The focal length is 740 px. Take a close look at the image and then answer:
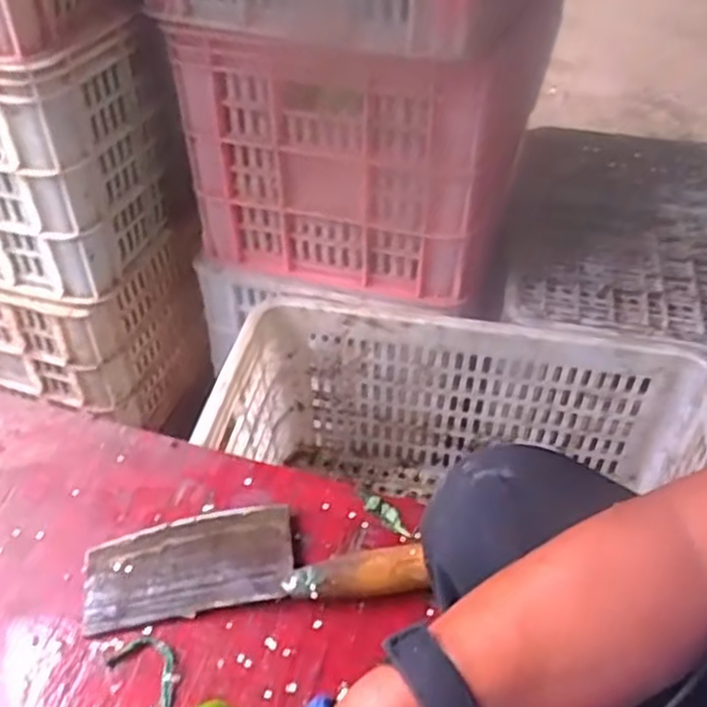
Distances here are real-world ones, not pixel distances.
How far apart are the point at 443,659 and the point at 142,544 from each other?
0.303 metres

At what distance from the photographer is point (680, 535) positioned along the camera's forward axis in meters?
0.339

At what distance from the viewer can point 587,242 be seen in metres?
0.988

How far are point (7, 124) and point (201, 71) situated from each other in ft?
0.624

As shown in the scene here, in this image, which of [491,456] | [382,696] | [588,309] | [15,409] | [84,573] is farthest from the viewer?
[588,309]

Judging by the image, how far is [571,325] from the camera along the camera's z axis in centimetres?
83.8

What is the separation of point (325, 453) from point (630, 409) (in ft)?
1.325

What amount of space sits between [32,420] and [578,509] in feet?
1.546

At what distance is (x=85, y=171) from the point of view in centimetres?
75.6

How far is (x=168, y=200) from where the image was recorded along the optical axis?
3.051ft

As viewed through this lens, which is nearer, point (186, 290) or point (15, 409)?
point (15, 409)

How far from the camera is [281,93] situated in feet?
2.410

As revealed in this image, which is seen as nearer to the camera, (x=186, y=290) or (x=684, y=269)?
(x=684, y=269)

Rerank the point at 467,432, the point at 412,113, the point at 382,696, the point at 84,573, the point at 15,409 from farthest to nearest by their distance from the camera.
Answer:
the point at 467,432 > the point at 412,113 > the point at 15,409 > the point at 84,573 > the point at 382,696

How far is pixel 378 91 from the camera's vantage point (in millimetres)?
706

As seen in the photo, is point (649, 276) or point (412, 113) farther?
point (649, 276)

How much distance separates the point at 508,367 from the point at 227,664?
49.3 cm

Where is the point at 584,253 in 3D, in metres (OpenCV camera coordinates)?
(0.300, -0.130, 0.955)

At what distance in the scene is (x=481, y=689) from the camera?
12.65 inches

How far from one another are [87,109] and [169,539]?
44.6 cm

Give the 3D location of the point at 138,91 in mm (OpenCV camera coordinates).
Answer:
(-230, -281, 789)

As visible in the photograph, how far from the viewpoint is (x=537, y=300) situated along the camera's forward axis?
0.876m

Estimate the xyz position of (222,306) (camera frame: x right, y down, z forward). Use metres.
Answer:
(-0.165, -0.059, 0.925)
